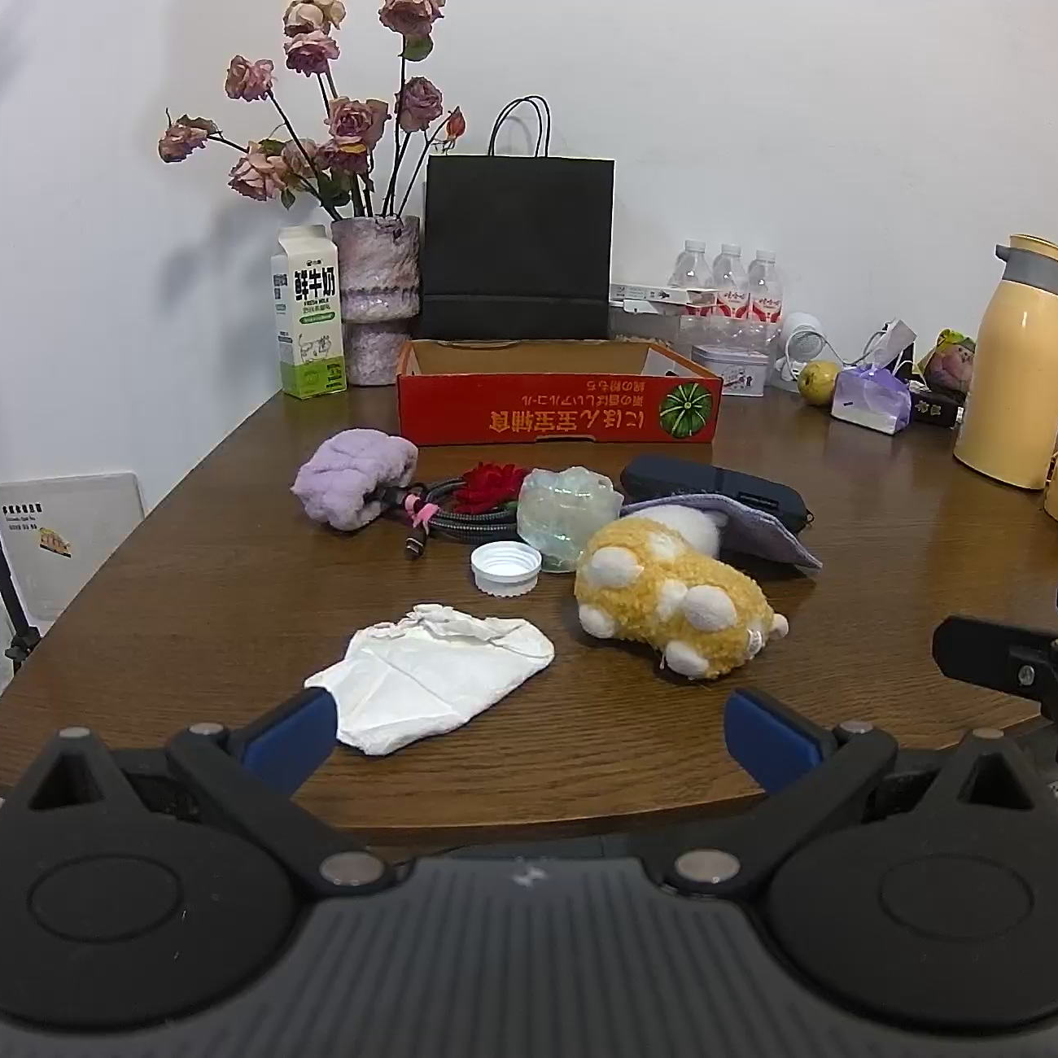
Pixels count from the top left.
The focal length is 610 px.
If the image were flipped vertically, which would be further left, the yellow-and-white plush toy or the white bottle cap at pixel (505, 566)?
the white bottle cap
Tap the white bottle cap at pixel (505, 566) on its side nearest the yellow-and-white plush toy. Does it scoot right or left as the camera sees it?
left
A slot cut to match the width of the white bottle cap at pixel (505, 566) is used for the black paper bag at pixel (518, 243). Is the slot too wide or too narrow for it?
too narrow
